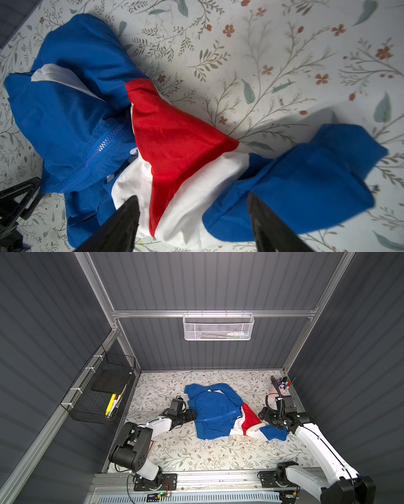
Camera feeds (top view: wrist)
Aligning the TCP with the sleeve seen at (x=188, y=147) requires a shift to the left.
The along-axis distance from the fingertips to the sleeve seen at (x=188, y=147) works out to 0.094m.
